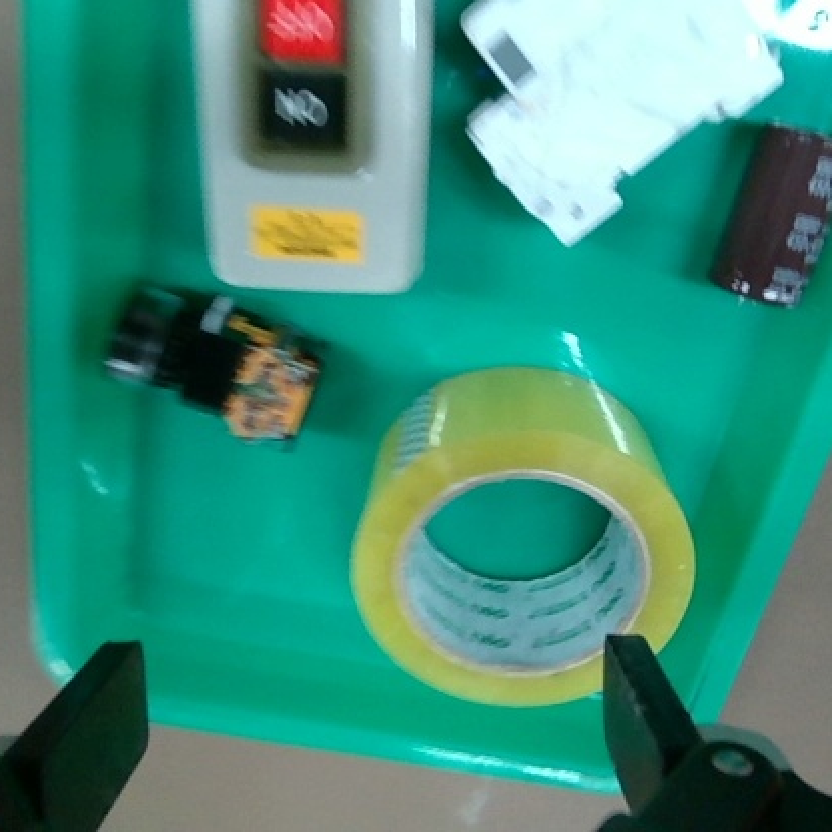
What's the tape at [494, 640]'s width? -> about 10.9 cm
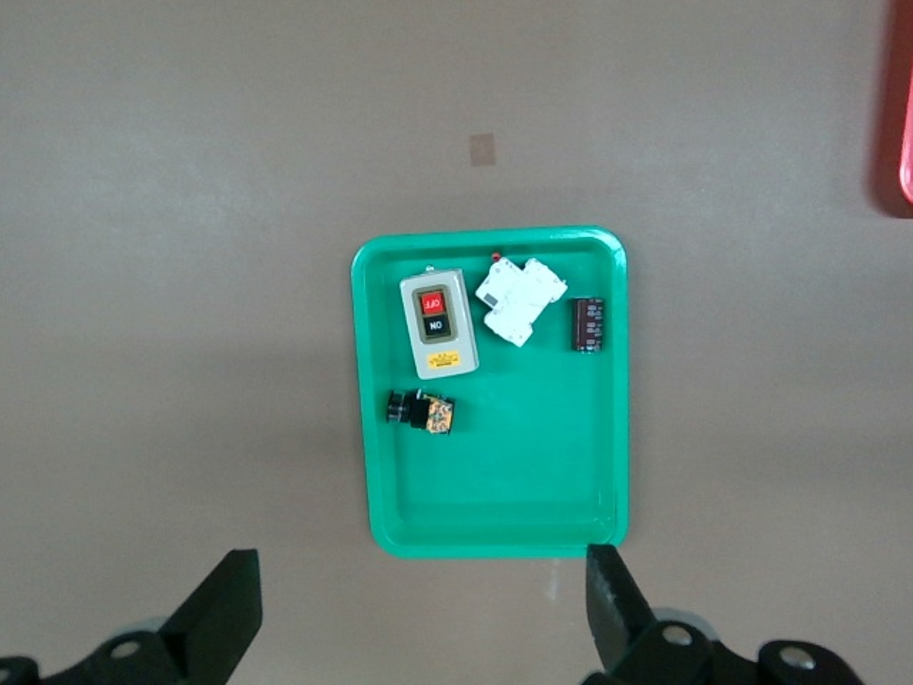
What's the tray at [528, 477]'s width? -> about 26.2 cm
